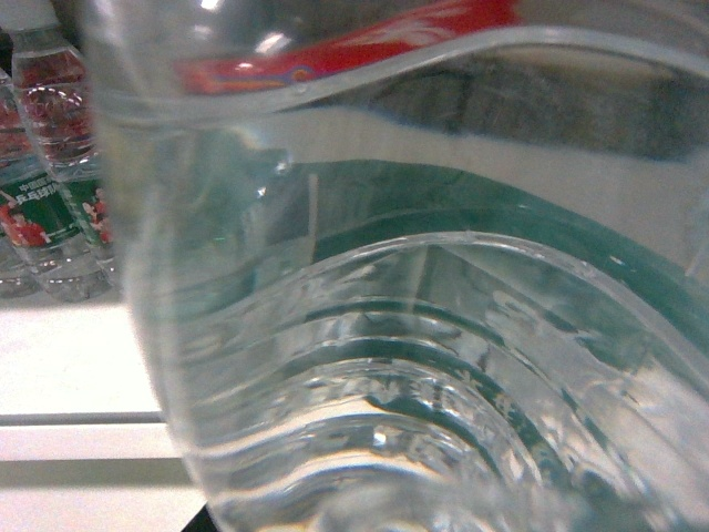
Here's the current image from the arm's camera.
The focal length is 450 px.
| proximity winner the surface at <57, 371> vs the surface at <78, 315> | the surface at <57, 371> |
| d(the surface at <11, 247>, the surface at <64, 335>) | 0.085 metres |
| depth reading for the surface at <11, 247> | 0.363 metres |
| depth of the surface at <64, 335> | 0.364 metres |
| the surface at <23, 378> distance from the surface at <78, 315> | 0.068 metres |
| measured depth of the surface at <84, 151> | 0.294 metres |
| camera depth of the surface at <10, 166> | 0.303 metres |
